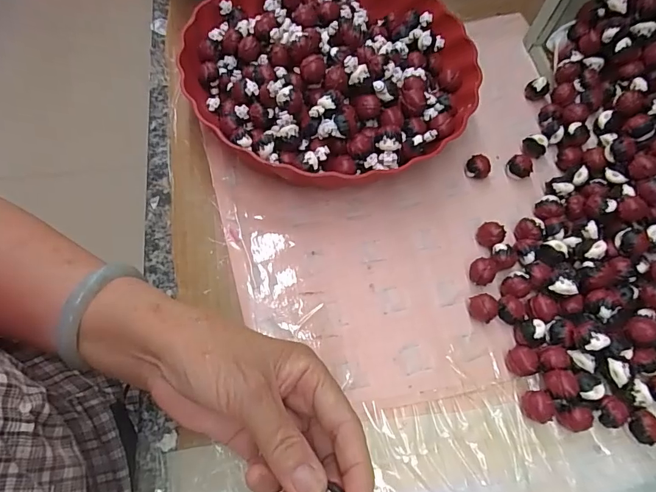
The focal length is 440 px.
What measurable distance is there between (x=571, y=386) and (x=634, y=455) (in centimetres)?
6.5

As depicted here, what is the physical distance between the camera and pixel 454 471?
279 mm

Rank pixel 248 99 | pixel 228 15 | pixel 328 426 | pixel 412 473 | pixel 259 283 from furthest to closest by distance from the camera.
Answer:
pixel 228 15
pixel 248 99
pixel 259 283
pixel 412 473
pixel 328 426

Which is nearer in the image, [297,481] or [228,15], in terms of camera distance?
[297,481]

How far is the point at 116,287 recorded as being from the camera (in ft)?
0.81

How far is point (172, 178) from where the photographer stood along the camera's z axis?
0.37 m

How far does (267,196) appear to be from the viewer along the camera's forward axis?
1.185 feet

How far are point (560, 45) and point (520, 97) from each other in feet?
0.18

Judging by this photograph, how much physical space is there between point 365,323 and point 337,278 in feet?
0.13

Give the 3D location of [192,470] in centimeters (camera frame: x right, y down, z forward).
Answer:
(-8.5, 14.0, 26.7)

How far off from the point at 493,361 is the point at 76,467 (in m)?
0.27

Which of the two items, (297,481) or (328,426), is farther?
(328,426)

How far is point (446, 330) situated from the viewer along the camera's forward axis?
1.061 feet

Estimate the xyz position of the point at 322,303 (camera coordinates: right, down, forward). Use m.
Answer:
(-0.005, 0.042, 0.321)

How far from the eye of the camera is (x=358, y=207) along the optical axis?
0.36 m

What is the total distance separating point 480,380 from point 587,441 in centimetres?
7.5

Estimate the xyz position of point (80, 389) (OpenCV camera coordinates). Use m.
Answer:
(-0.190, 0.110, 0.325)

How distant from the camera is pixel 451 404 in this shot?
299mm

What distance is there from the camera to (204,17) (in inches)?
15.19

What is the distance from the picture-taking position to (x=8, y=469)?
18.1 centimetres

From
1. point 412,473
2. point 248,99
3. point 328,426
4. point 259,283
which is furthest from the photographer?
point 248,99

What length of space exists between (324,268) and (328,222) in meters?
0.04

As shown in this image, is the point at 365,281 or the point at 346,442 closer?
the point at 346,442
